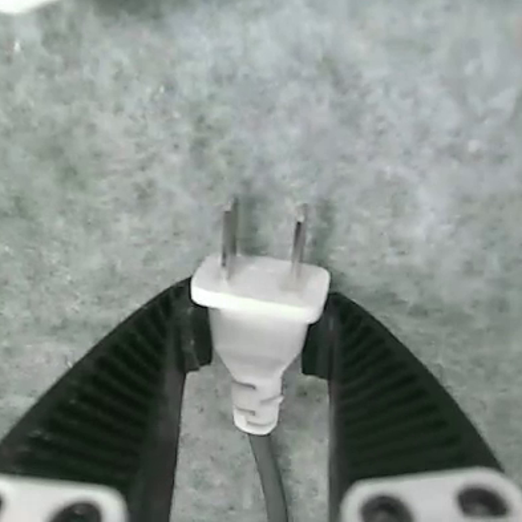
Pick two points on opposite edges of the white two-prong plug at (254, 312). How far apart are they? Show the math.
Physical span ≈ 2.3 cm
Endpoints: (191, 286), (305, 333)
Span in pixels = √((305 − 191)² + (333 − 286)²) = 123 px
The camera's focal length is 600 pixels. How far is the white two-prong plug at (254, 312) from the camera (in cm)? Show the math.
Distance = focal length × physical span ÷ span in pixels = 600 × 2.3 ÷ 123 = 11.2 cm
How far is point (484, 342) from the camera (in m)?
0.123
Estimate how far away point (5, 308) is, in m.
0.130
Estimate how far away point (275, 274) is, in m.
0.113
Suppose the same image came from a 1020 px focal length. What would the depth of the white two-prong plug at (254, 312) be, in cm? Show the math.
Distance = focal length × physical span ÷ span in pixels = 1020 × 2.3 ÷ 123 = 19.1 cm
